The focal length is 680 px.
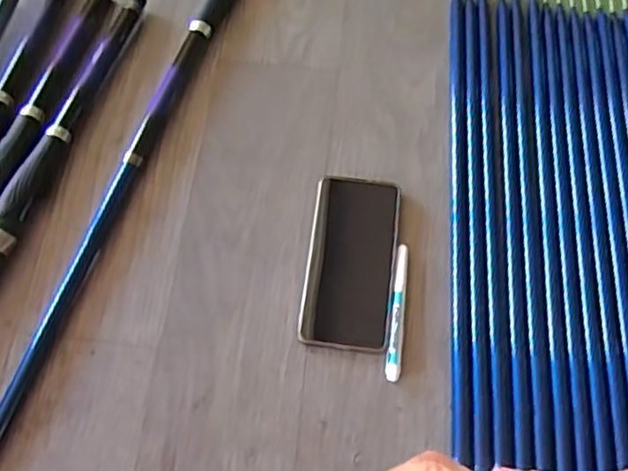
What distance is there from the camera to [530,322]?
1.894 feet

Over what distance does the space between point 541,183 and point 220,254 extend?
1.002 ft

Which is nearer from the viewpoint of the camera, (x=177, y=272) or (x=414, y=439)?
(x=414, y=439)

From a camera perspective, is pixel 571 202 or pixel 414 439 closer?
pixel 414 439

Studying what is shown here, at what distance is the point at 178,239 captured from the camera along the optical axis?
24.34 inches

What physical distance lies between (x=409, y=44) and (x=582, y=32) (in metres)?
0.185

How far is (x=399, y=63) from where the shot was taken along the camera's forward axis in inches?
27.77

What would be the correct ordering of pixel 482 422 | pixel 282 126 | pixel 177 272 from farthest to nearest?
1. pixel 282 126
2. pixel 177 272
3. pixel 482 422

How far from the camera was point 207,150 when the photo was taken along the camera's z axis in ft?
2.163

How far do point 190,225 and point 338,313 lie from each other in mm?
160

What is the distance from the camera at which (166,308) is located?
0.589 m

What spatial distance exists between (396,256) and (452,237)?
57mm

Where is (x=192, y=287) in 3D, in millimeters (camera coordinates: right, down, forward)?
(-107, 46, 597)

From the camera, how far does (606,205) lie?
0.629 meters

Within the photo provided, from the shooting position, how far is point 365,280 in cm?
59.3

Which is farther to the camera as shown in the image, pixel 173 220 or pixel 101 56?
pixel 101 56

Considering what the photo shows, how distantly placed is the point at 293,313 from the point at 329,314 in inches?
1.24

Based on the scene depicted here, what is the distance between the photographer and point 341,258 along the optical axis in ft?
1.972

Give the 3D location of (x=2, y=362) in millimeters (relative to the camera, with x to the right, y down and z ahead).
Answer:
(-259, 106, 563)

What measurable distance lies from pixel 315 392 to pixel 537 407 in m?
0.178

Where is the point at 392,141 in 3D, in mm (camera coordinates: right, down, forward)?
(77, -92, 667)

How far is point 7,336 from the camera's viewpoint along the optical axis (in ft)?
1.885

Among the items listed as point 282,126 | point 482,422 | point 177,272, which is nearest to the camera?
point 482,422
